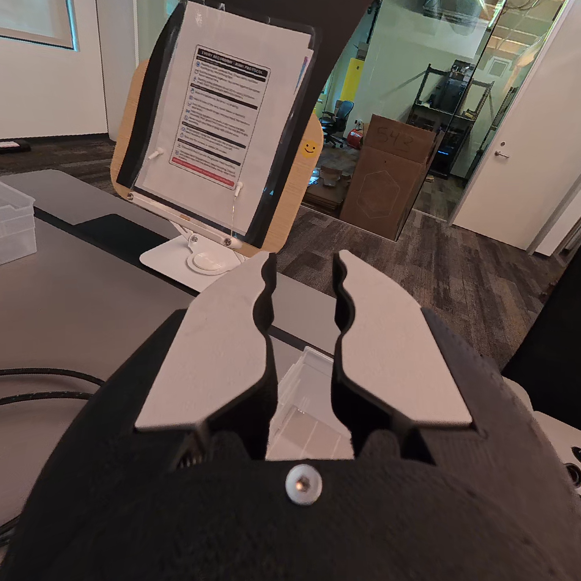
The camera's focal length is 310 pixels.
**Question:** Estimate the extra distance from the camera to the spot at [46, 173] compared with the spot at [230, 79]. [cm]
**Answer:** 36.4

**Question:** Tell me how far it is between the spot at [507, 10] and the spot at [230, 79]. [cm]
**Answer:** 498.9

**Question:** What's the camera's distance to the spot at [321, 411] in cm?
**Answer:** 41.7

